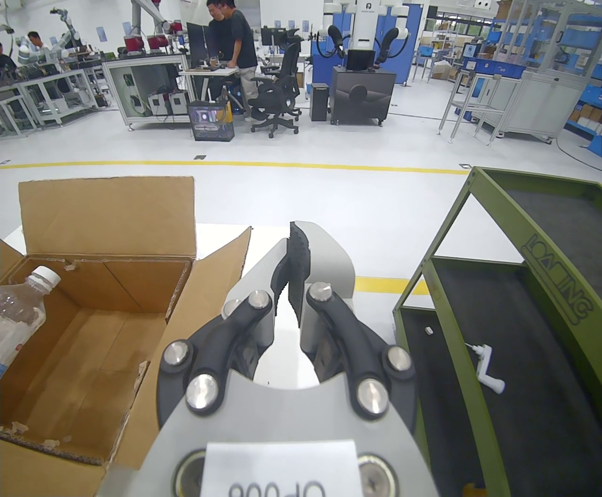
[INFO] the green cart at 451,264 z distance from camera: 0.7 meters
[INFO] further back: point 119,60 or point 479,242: point 119,60
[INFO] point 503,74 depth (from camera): 2.2 meters
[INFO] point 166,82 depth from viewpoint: 3.1 meters
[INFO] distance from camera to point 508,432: 0.4 meters
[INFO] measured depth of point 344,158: 2.4 meters
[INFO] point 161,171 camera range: 2.2 meters
